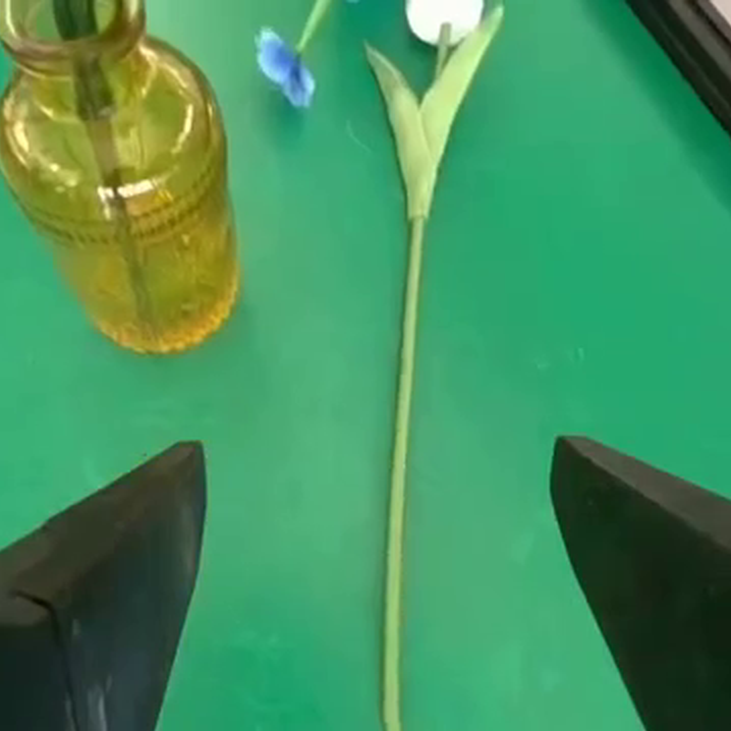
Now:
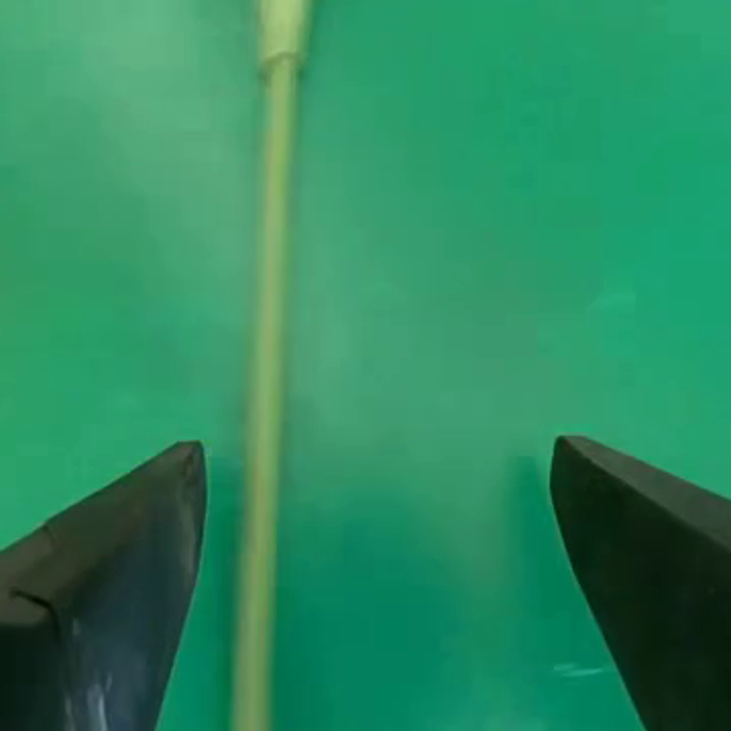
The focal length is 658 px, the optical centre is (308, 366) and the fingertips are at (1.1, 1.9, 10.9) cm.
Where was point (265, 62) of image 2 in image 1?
[411, 217]
